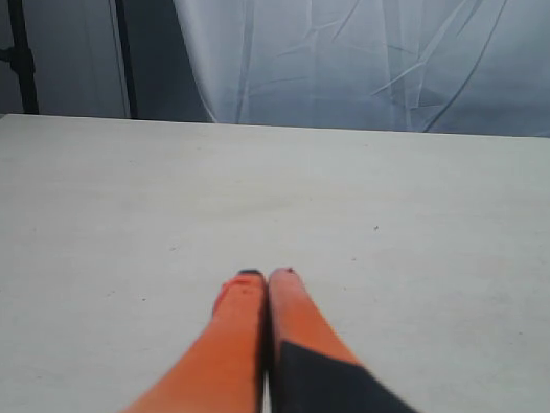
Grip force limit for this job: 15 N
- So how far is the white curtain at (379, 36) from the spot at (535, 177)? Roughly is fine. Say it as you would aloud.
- twenty-eight centimetres
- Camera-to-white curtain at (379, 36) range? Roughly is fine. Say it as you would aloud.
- seventy-one centimetres
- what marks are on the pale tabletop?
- a few small dark specks
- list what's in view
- Orange and black gripper fingers, a pale flat surface, a translucent plastic-like sheet and a dark upright pole.
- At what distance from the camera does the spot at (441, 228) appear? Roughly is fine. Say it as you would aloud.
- fifty centimetres
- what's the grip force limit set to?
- 15 N
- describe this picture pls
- An orange and black gripper points out over a bare pale surface, with a wrinkled translucent sheet and a dark pole behind it.
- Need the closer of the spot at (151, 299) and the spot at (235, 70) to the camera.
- the spot at (151, 299)
